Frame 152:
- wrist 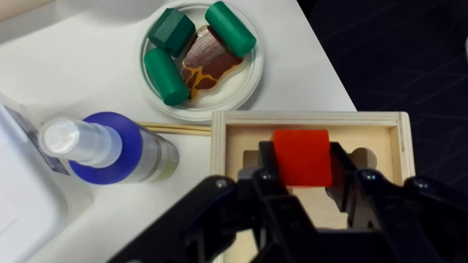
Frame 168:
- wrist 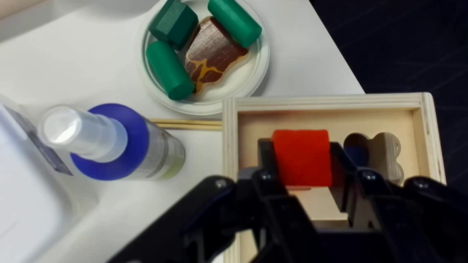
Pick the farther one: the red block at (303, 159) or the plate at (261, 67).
The plate

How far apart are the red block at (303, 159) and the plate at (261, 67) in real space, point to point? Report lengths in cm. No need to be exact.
20cm

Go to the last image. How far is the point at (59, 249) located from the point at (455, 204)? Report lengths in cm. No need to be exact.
35cm

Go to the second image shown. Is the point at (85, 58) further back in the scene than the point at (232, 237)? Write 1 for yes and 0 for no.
1

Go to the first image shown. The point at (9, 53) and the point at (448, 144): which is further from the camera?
The point at (448, 144)

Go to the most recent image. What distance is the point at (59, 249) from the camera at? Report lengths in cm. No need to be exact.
32cm

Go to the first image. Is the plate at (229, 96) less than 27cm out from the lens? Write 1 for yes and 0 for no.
0

